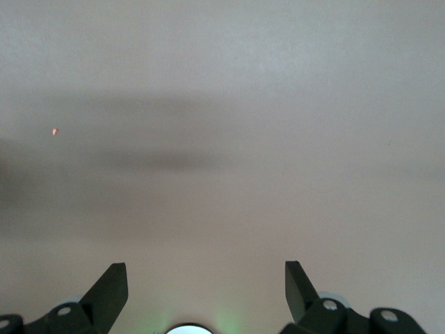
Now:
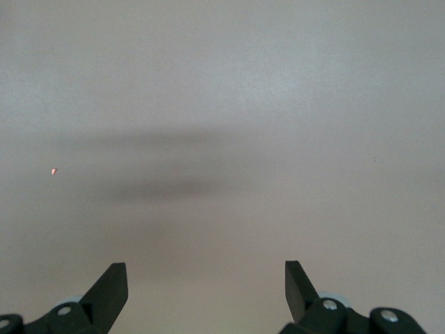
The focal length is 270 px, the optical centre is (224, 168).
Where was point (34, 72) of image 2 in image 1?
[34, 18]
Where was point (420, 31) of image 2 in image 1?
out of view
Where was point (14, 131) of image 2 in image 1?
[11, 84]
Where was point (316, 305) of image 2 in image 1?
on the gripper
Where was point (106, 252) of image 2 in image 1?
[107, 218]
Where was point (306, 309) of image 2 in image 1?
on the gripper
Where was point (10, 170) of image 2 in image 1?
[6, 126]
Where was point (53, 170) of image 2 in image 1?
[54, 131]
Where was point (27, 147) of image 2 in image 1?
[26, 103]
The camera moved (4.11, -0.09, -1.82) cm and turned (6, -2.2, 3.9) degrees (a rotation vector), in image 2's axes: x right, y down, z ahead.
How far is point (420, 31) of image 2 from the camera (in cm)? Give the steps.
Match in image 1: out of view, so can't triangulate
Depth: about 48.1 cm
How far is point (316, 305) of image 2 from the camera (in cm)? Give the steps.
Match in image 1: it moves with the camera, so can't triangulate
Depth: about 10.6 cm
